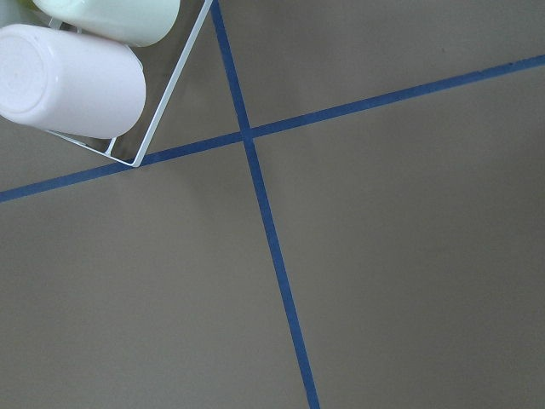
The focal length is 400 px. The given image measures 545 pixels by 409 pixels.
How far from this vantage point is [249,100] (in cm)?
38.9

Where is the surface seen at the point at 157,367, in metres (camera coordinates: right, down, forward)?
(-0.112, 0.157, 0.386)

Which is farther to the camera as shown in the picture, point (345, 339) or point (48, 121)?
point (345, 339)

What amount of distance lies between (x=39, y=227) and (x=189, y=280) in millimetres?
158

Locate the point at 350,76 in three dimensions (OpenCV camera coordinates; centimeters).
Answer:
(7.6, -12.7, 38.7)

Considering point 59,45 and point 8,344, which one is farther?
point 8,344

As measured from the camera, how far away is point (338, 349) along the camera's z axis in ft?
1.25

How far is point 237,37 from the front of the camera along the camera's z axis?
15.35 inches

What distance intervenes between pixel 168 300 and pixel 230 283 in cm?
6.3

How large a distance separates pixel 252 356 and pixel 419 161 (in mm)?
249

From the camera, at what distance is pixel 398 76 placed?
38.6 cm

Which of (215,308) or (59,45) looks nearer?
(59,45)

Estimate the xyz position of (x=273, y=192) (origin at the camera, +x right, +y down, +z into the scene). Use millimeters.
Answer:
(1, -14, 386)

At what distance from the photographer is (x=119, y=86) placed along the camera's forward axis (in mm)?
275

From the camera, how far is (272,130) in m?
0.39

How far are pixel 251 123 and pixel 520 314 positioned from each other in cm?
31.9

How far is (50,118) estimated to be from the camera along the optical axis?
242mm

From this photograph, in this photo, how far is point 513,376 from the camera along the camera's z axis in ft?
1.24

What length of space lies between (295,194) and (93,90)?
0.657 ft

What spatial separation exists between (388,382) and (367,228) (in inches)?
5.86

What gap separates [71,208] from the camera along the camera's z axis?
0.39 m
